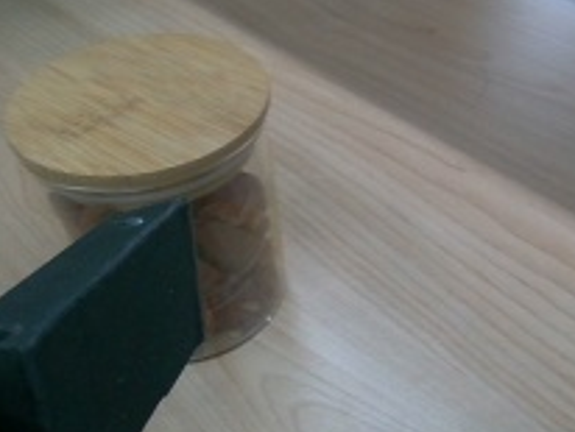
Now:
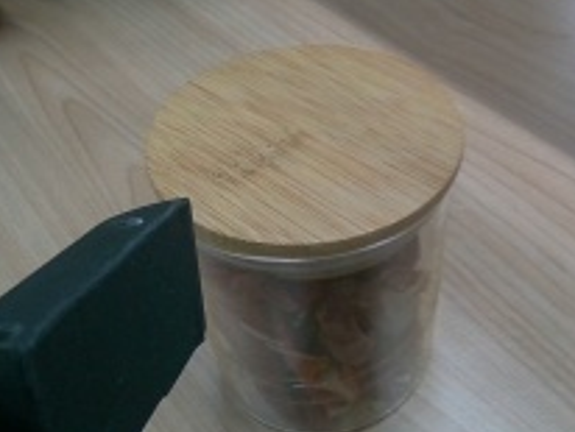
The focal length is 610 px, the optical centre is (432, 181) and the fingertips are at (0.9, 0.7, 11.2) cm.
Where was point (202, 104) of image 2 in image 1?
[55, 81]
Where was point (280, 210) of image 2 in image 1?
[110, 153]
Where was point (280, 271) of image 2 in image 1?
[112, 202]
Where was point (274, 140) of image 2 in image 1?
[112, 105]
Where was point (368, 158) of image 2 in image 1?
[187, 114]
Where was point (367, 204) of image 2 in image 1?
[181, 147]
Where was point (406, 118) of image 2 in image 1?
[223, 85]
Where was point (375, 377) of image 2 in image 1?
[229, 308]
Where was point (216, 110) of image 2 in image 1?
[66, 85]
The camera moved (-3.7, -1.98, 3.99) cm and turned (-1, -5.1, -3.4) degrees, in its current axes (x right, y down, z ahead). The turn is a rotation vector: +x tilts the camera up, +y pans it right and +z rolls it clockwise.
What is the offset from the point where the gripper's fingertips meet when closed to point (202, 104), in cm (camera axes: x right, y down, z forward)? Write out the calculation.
Same point in image 1: (55, 81)
Lens distortion: small
With the camera's turn undone = (55, 81) rotated by (1, 5.1, 3.4) degrees = (132, 55)
Shift in x = 132 - 202 = -70 px
Pixels from centre = 132 - 432 = -300 px
Depth = (focal length * move right - pixels from centre * move ahead) / shift = (610 * (-3.7) - (-300) * 3.99) / (-70) = (-2257 - (-1197)) / (-70) = -1060 / (-70) = 15.1 cm
Right of the camera = (x - centre x) * depth / focal length = (202 - 432) * 15.1 / 610 = -5.7 cm
Down from the camera = (y - centre y) * depth / focal length = (104 - 181) * 15.1 / 610 = -1.9 cm
From the fingertips = (right, down, depth) - fingertips = (-5.7, -1.9, 15.1) - (0.9, 0.7, 11.2) = (-6.6, -2.6, 3.9) cm
Between the fingers? no
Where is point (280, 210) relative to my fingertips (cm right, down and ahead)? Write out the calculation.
Same point in image 1: (110, 153)
Lens distortion: small
With the camera's turn undone = (110, 153) rotated by (1, 5.1, 3.4) degrees = (179, 127)
Shift in x = 179 - 280 = -101 px
Pixels from centre = 179 - 432 = -253 px
Depth = (focal length * move right - pixels from centre * move ahead) / shift = (610 * (-3.7) - (-253) * 3.99) / (-101) = (-2257 - (-1009.47)) / (-101) = -1247.53 / (-101) = 12.4 cm
Right of the camera = (x - centre x) * depth / focal length = (280 - 432) * 12.4 / 610 = -3.1 cm
Down from the camera = (y - centre y) * depth / focal length = (210 - 181) * 12.4 / 610 = 0.6 cm
From the fingertips = (right, down, depth) - fingertips = (-3.1, 0.6, 12.4) - (0.9, 0.7, 11.2) = (-4.0, -0.1, 1.2) cm
Between the fingers? maybe
